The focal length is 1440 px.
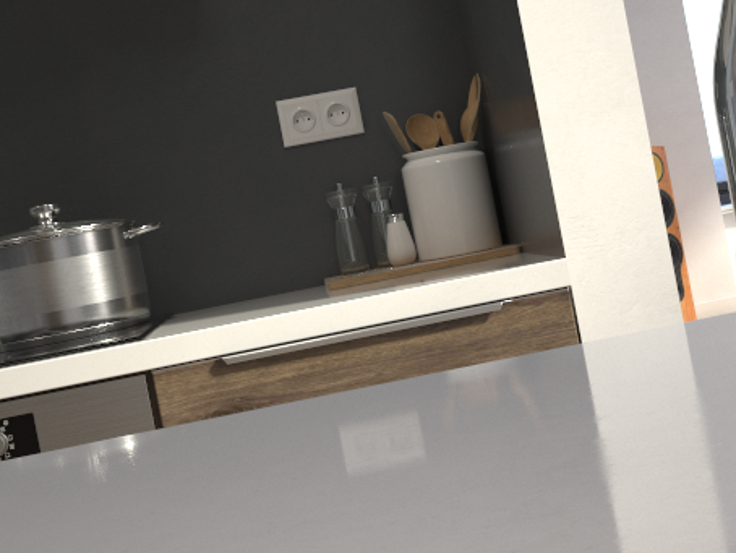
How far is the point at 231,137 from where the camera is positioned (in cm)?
259

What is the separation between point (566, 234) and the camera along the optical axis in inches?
79.6

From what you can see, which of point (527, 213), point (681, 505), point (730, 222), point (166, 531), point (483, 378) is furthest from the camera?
point (730, 222)

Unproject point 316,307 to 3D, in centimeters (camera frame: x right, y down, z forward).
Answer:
(-7, 4, 201)

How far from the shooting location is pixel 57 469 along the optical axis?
0.89m

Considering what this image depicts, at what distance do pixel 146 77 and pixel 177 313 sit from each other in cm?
43

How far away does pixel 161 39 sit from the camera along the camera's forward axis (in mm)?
2574

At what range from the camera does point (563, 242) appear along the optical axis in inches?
79.7

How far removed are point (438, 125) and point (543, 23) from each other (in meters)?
0.59

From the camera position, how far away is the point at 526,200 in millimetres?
2262

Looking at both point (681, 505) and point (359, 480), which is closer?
point (681, 505)

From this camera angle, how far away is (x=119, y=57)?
2572 millimetres

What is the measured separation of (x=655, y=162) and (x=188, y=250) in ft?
17.4

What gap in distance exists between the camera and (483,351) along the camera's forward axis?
2.02m

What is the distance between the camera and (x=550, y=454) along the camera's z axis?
0.63m

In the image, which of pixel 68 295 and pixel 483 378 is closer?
pixel 483 378

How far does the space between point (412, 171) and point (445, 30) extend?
30cm

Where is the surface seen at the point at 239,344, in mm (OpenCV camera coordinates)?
(-178, 94, 2004)

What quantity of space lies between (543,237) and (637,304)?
0.21 m

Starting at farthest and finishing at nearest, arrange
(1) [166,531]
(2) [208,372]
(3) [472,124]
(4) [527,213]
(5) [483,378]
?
1. (3) [472,124]
2. (4) [527,213]
3. (2) [208,372]
4. (5) [483,378]
5. (1) [166,531]

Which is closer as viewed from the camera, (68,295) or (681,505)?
(681,505)

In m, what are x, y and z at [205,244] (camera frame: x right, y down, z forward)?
(-0.29, -0.06, 2.59)

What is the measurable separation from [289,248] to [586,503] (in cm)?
209
